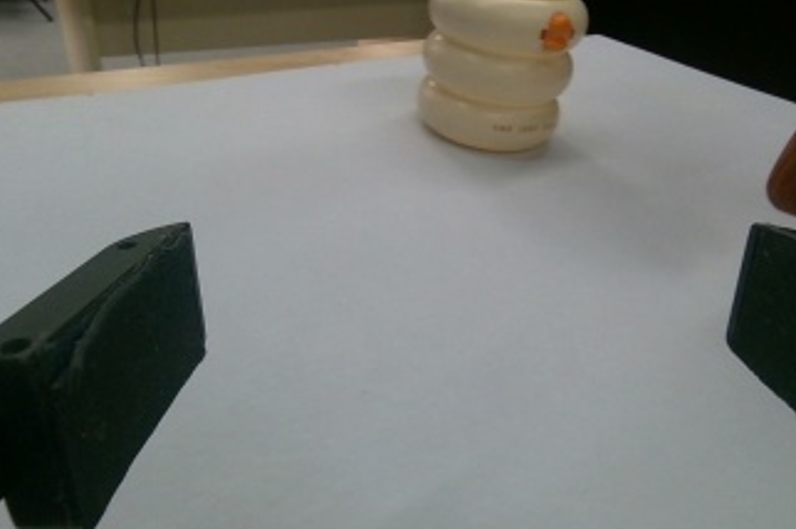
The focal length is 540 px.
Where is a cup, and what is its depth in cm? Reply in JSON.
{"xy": [510, 21], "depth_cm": 31.6}
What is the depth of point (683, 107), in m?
0.50
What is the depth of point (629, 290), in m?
0.26
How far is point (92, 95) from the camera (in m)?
0.37
